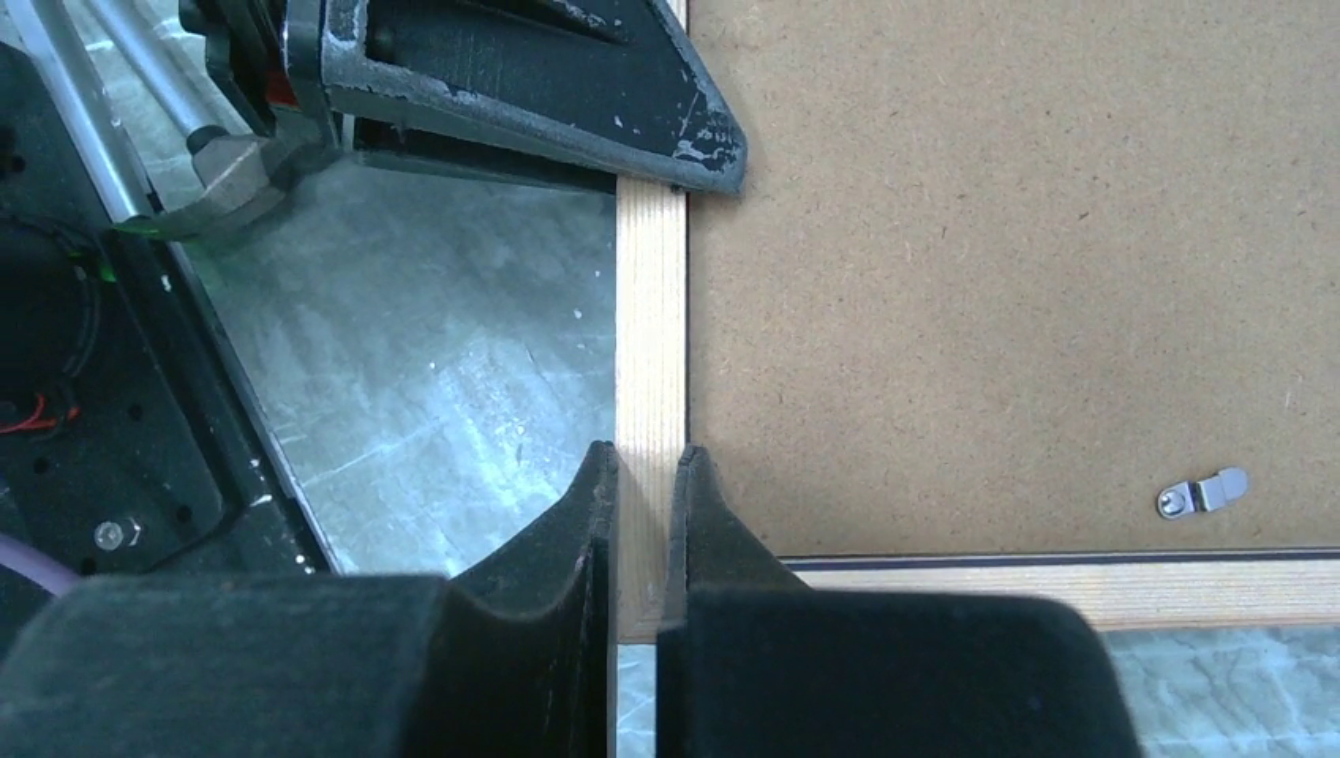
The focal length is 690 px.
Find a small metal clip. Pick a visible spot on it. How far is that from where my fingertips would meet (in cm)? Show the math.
Where the fingertips would meet: at (655, 462), depth: about 14.9 cm
Small metal clip: at (1203, 496), depth: about 15.3 cm
Ahead = object depth - fingertip depth = 15.3 - 14.9 = 0.4 cm
Right of the fingertips: about 12.3 cm
Down from the fingertips: about 0.9 cm
Distance = sqrt(ahead^2 + right^2 + down^2) = sqrt(0.4^2 + 12.3^2 + 0.9^2) = 12.3 cm
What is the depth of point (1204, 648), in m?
0.215
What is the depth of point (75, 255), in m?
0.233
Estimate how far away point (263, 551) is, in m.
0.241
